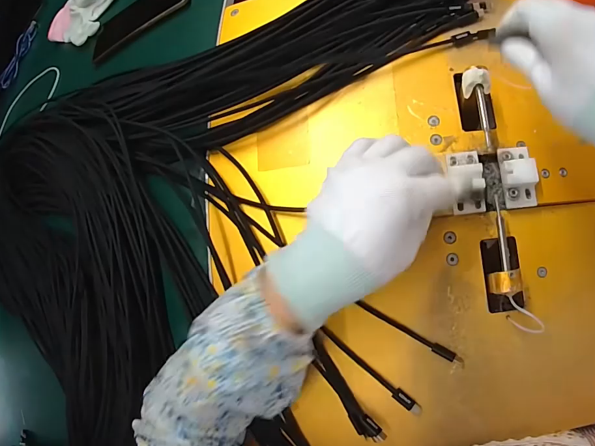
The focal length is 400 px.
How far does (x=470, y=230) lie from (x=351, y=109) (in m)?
0.151

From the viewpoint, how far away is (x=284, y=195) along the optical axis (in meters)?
0.353

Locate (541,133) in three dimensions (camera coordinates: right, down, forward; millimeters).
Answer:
(197, -83, 286)

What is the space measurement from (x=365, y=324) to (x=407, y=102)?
0.195 metres

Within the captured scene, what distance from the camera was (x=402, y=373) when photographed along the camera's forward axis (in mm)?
294

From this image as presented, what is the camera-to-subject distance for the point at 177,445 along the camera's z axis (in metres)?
0.245

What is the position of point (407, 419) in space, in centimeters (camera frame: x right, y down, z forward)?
(8.1, 15.8, 28.5)

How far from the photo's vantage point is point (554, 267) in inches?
10.52

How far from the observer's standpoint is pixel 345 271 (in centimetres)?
22.4

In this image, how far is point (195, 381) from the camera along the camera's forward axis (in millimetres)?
255

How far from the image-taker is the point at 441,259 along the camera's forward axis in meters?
0.299

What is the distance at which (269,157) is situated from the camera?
0.364 meters

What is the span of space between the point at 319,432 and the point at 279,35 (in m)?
0.359

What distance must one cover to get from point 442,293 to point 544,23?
213mm

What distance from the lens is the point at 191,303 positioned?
1.214 ft

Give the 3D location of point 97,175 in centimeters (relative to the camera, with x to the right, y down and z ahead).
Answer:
(-23.0, -5.7, 40.8)
